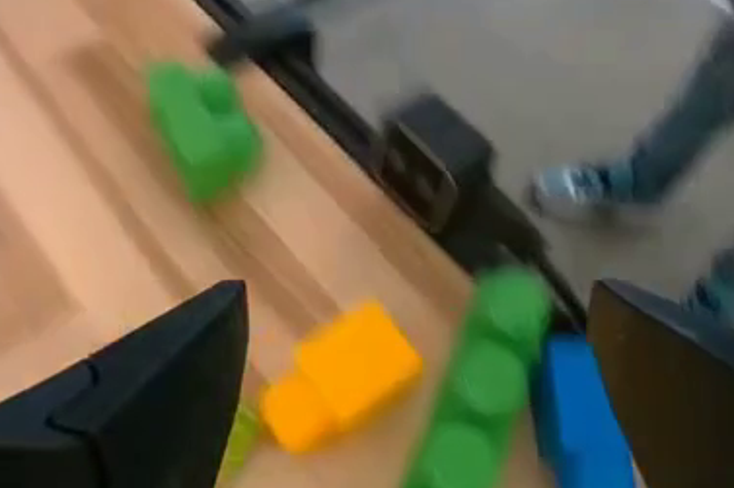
To check whether a tray fits between them, you run a ruler from the small green brick at 203,131 toward the long green brick at 464,415. Which way in the picture does it point, left or right?
Answer: right
To crop this photo so the long green brick at 464,415 stays in but the blue brick at 583,420 is cut off, which side should I trim from, right or left?
Answer: right
If the blue brick at 583,420 and the yellow brick at 353,370 swapped places, on which side of the yellow brick at 353,370 would the blue brick at 583,420 then be in the image, left or right?
Answer: left
Between saying the small green brick at 203,131 is on the photo's right and saying it is on the photo's left, which is the mistake, the second or the first?
Answer: the first
